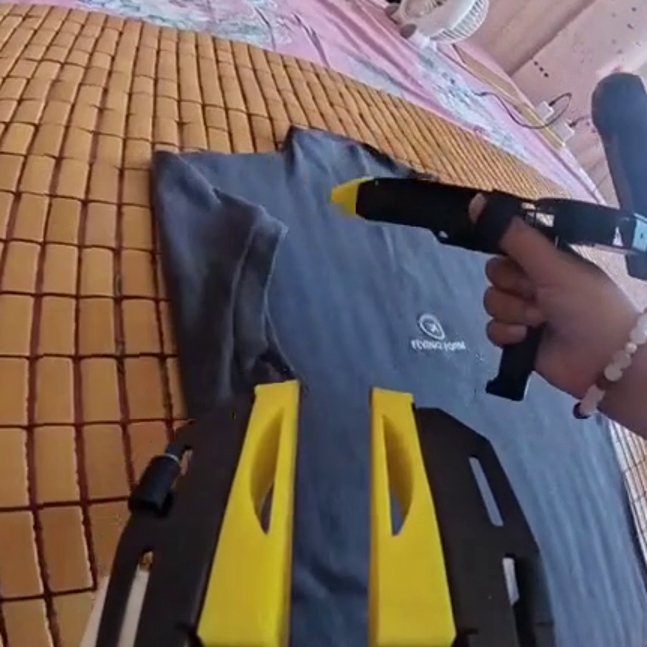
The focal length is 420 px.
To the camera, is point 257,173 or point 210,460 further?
point 257,173

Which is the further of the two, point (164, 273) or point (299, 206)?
point (299, 206)

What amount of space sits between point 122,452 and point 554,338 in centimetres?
23.0

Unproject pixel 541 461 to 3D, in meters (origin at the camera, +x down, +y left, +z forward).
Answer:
(0.111, -0.182, 0.310)

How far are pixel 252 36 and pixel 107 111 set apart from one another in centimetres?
31.1

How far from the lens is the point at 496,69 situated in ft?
4.212

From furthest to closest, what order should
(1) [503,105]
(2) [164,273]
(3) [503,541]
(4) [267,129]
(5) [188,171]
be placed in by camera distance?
(1) [503,105], (4) [267,129], (5) [188,171], (2) [164,273], (3) [503,541]

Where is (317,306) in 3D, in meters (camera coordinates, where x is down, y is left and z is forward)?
(-0.011, 0.004, 0.285)

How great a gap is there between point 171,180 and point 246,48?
31.5 centimetres

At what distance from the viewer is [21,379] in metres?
0.170

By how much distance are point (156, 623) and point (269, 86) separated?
0.490m

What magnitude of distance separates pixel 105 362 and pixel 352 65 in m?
0.594

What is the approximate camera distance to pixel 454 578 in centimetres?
6.3

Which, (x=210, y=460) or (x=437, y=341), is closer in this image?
(x=210, y=460)

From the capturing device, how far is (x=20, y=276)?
195 mm

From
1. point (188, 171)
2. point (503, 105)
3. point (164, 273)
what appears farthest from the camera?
point (503, 105)

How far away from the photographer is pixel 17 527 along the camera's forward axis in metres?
0.135

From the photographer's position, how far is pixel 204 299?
242mm

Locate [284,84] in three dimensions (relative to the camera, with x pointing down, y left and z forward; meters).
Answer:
(-0.276, 0.046, 0.450)

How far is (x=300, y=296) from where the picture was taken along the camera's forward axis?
0.283m

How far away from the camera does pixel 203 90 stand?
1.221 feet

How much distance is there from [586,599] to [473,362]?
225 mm

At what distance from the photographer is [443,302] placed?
36.2 cm
